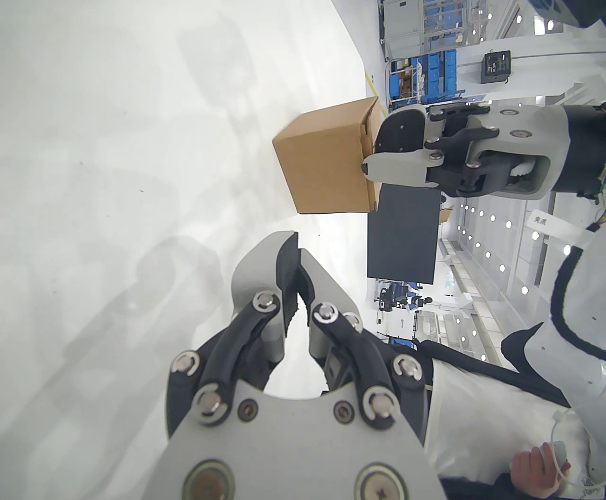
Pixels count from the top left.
**Question:** Find the distance between the carton at (x=327, y=165) and the camera. Reply in plain English.
**Answer:** It's roughly 20.5 cm from the lens.

**Question:** What distance is pixel (x=122, y=182) from the camera at? Reply in plain English.
**Answer:** Depth: 10.4 cm.

**Question:** Report the depth value at pixel (x=513, y=240). Reply in plain English.
**Answer:** Roughly 558.6 cm from the viewpoint.

**Question:** From the camera, how far is pixel (x=499, y=212)? Reply in plain English.
**Answer:** 597.7 cm or so.

